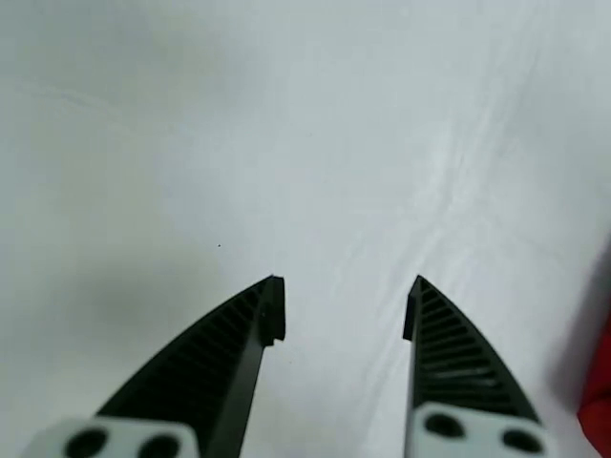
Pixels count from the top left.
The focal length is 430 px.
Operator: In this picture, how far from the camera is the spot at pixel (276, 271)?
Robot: About 0.242 metres
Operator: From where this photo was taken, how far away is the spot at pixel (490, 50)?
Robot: About 0.214 metres
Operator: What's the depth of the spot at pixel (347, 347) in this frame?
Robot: About 0.246 metres
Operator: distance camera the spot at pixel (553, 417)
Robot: About 0.244 metres
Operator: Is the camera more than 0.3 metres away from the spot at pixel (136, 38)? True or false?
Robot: False
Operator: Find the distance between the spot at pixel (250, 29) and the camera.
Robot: About 0.222 metres
